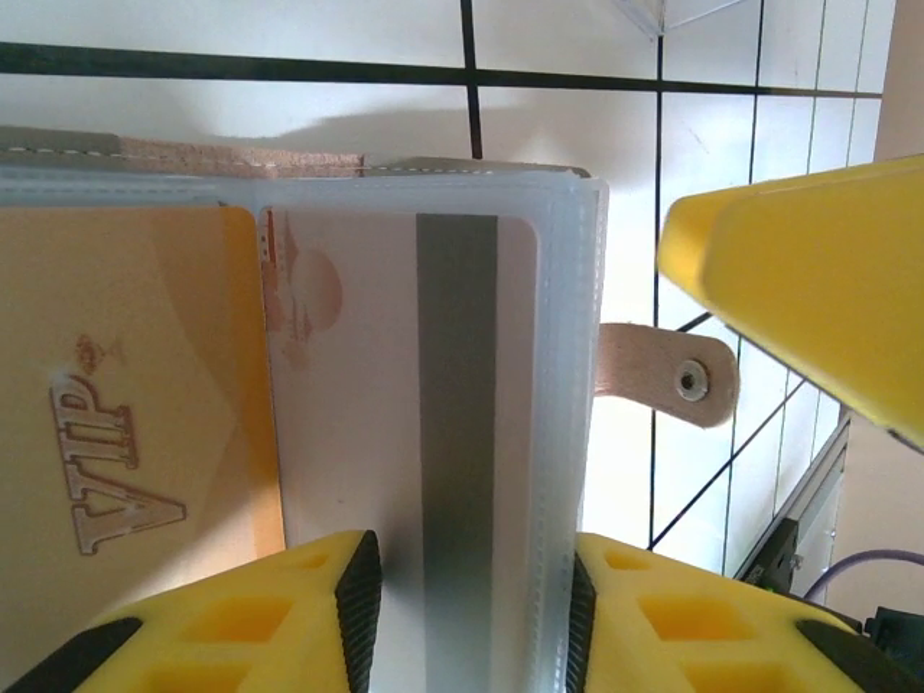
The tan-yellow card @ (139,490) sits 53 millimetres from the gripper's fingertips.
